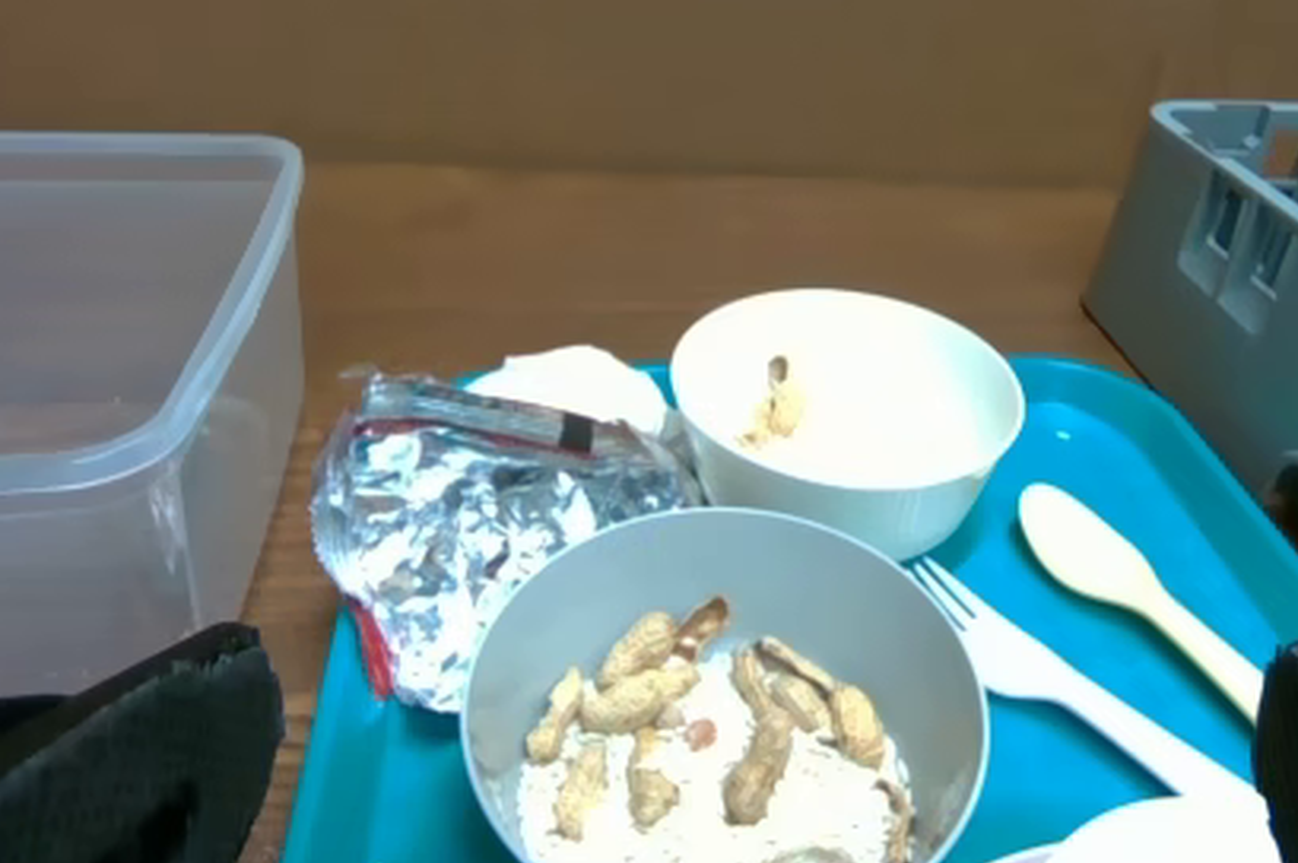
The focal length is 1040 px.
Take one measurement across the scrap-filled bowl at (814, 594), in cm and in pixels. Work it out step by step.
True span ≈ 12.0 cm
Edges: (468, 692), (982, 699)
Span in pixels = √((982 − 468)² + (699 − 692)²) = 514 px
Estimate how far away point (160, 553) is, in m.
0.234
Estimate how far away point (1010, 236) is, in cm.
58.7
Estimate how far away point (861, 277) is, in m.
0.524
